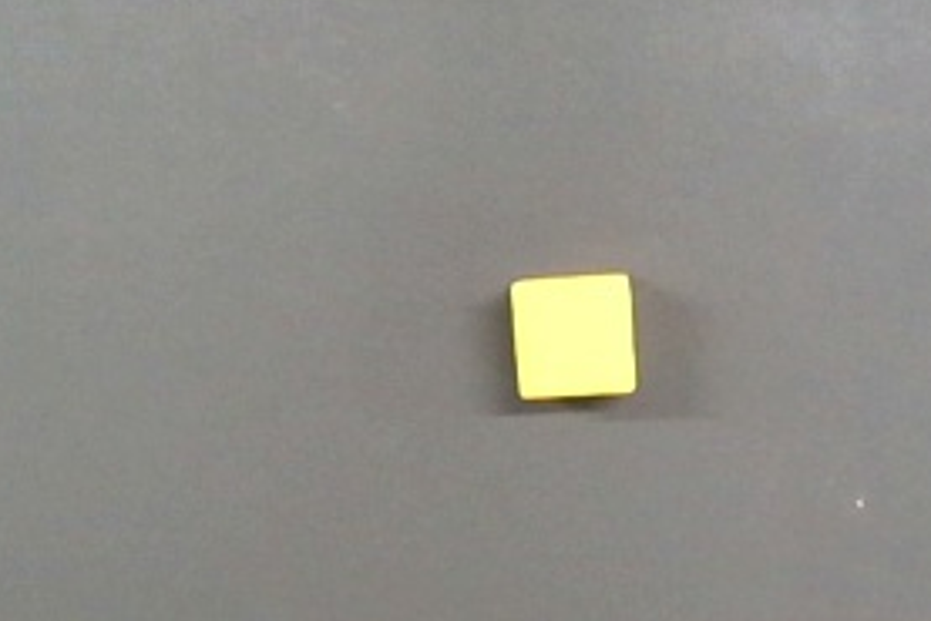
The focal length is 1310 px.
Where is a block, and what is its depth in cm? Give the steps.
Pixel: (569, 340)
Edge pixels: (570, 278), (577, 402)
Span in pixels = √((577 - 570)² + (402 - 278)²) = 124 px
Real span ≈ 5.2 cm
Depth = focal length · real span / span in pixels = 1310 · 5.2 / 124 = 54.9 cm
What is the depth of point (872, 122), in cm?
57.9
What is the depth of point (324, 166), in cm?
59.3
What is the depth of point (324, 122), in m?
0.590
